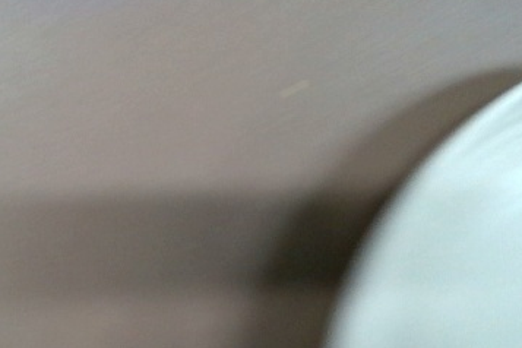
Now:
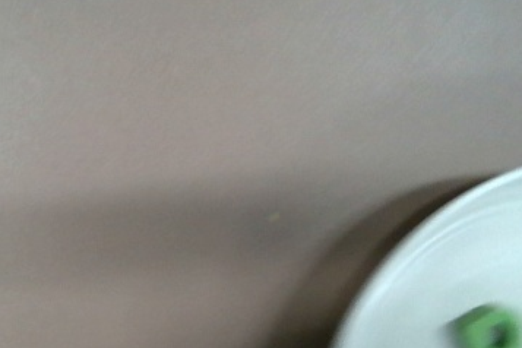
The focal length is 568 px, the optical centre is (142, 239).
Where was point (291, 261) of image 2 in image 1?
[305, 164]
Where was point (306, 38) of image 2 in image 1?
out of view
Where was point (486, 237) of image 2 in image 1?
out of view
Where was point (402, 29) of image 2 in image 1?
out of view
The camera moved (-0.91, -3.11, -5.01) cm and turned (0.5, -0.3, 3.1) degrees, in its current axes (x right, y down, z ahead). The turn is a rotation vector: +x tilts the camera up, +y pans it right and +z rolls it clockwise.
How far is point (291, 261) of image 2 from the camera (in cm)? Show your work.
Match in image 1: (305, 164)
Lens distortion: small
With the camera's turn undone = (305, 164) rotated by (-0.5, 0.3, -3.1) degrees = (304, 160)
Shift in y = 160 - 261 = -101 px
Pixels from centre = 160 - 239 = -79 px
Depth = (focal length × move down - pixels from centre × move ahead) / shift = (568 × (-3.11) - (-79) × (-5.01)) / (-101) = (-1766.48 - 395.79) / (-101) = -2162.27 / (-101) = 21.4 cm
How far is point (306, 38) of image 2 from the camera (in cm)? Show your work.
Match in image 1: out of view, so can't triangulate
Depth ≈ 20.7 cm
